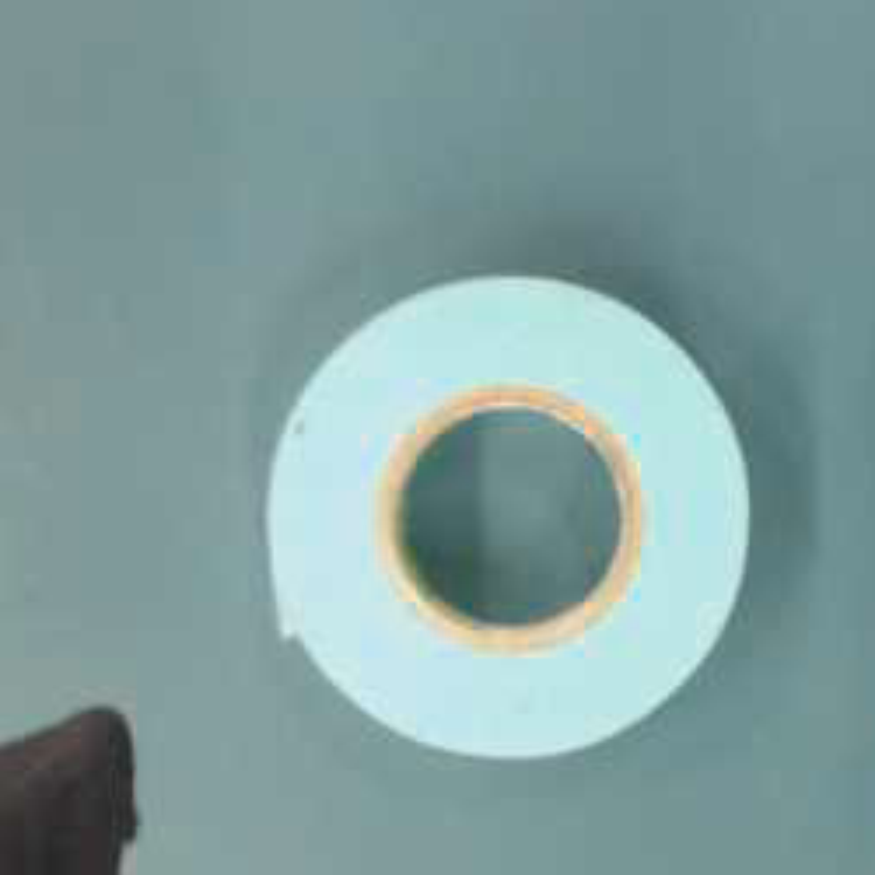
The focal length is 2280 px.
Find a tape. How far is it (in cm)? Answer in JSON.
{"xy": [477, 344], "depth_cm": 25.1}
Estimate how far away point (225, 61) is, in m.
0.260
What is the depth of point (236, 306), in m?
0.263
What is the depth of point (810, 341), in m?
0.258
